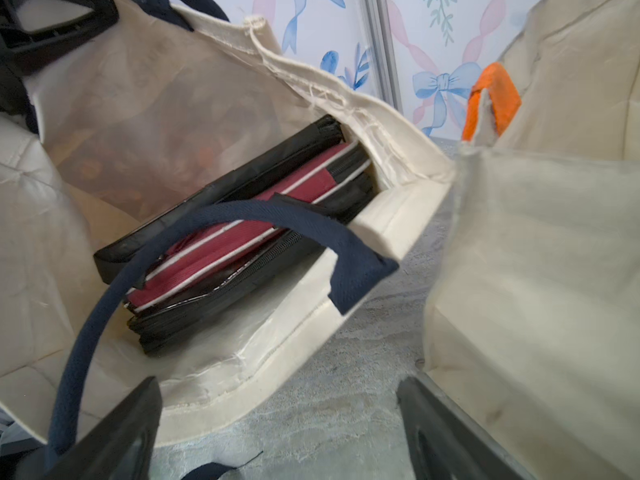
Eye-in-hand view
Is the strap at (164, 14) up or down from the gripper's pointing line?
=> up
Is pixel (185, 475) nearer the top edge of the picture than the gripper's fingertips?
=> no
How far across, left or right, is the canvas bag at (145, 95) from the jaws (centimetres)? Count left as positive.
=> 12.6
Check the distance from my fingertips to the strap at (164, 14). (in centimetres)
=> 23.4
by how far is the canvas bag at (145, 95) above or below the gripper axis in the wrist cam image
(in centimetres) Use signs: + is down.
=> -8.3
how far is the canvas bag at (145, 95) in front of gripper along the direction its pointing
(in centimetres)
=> 19.9
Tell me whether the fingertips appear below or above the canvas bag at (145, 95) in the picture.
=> below
